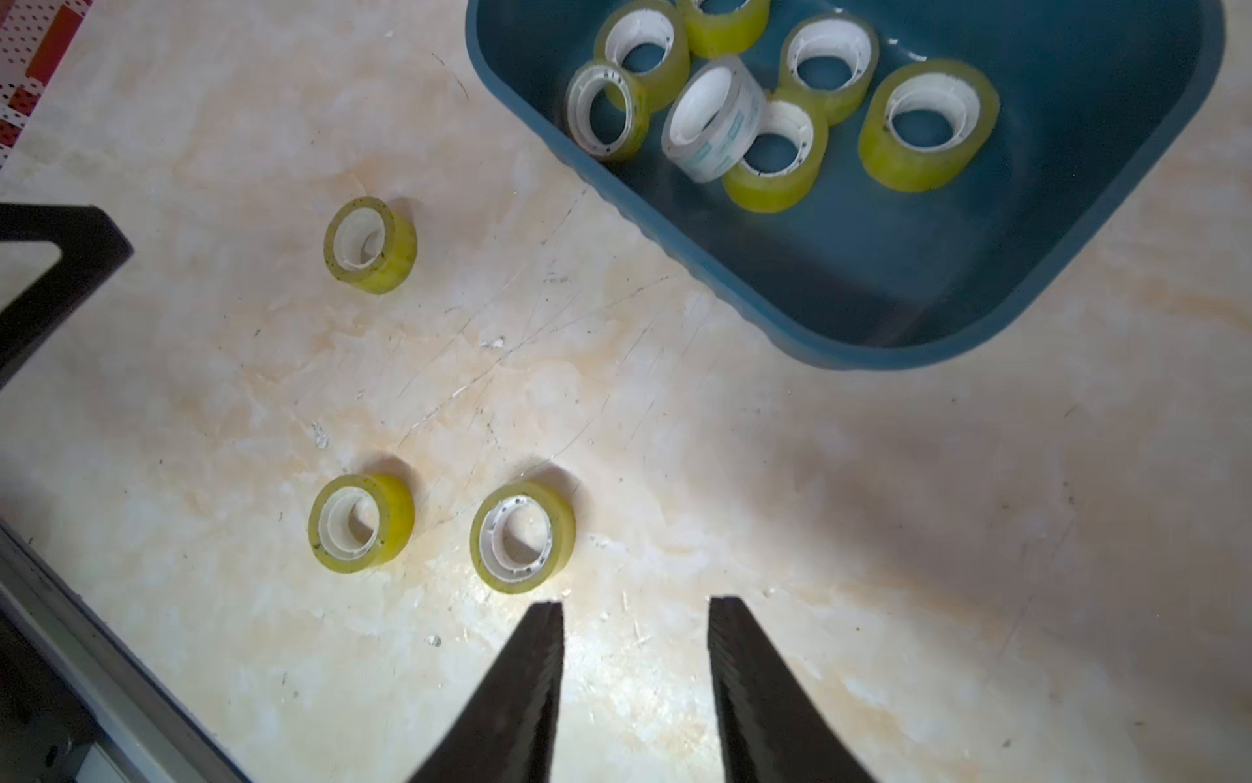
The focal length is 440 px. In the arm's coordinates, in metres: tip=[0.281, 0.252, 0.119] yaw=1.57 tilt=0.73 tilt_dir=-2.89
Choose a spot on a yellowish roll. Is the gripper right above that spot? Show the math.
Yellowish roll: at (372, 237)
Where the gripper would land: (680, 567)
Gap right in the image ≈ -0.185 m
Gap up in the image ≈ 0.173 m
Image right, in the arm's axes = (cos(yaw), sin(yaw)) = (cos(1.57), sin(1.57)) = (0.001, 1.000)
Image up, in the arm's axes = (-sin(yaw), cos(yaw)) = (-1.000, 0.001)
Move = gap right * image right + gap up * image up = -0.185 * (0.001, 1.000) + 0.173 * (-1.000, 0.001) = (-0.173, -0.185) m
New position = tip + move = (0.281, 0.252) + (-0.173, -0.185) = (0.108, 0.067) m
Distance to move = sqrt((-0.173)^2 + (-0.185)^2) = 0.253 m
Lined up (within 0.02 m)? 0.253 >= 0.02, so no
